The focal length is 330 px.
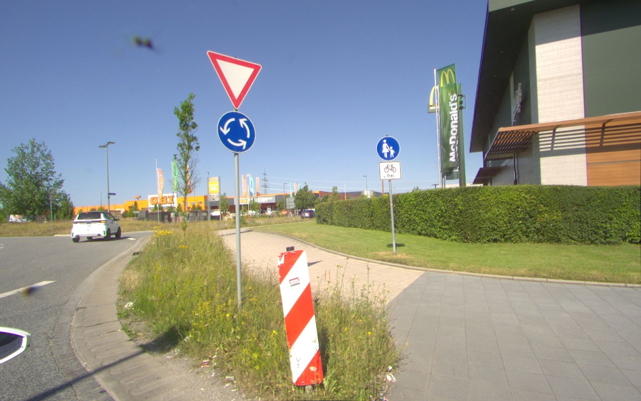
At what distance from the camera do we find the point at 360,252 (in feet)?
29.4

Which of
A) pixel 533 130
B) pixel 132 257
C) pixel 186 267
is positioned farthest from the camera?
pixel 533 130

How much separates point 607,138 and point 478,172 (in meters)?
18.6

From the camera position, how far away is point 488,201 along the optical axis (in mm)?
9670

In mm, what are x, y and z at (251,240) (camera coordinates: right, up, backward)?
(-3003, -1386, -14144)

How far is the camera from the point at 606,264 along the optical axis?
6410 millimetres

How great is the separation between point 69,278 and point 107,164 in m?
23.7

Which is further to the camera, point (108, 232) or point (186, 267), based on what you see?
point (108, 232)

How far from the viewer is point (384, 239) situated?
40.1ft

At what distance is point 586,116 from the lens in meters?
13.3

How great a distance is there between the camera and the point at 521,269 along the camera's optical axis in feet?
20.5

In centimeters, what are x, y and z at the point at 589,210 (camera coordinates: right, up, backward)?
(701, -10, -857)

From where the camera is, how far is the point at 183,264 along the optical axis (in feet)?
25.7

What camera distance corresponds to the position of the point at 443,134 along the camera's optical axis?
22177 millimetres

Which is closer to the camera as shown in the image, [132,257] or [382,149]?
[382,149]

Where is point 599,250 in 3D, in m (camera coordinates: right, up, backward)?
(6.72, -1.02, -7.92)

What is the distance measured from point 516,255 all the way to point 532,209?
7.08 ft

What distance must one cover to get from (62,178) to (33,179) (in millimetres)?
3508

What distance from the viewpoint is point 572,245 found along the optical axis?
876 centimetres

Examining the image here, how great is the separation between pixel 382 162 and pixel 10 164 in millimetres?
50749

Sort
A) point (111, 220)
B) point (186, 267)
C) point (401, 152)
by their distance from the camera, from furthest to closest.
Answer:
point (111, 220) → point (401, 152) → point (186, 267)

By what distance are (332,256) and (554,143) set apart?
11.3 metres
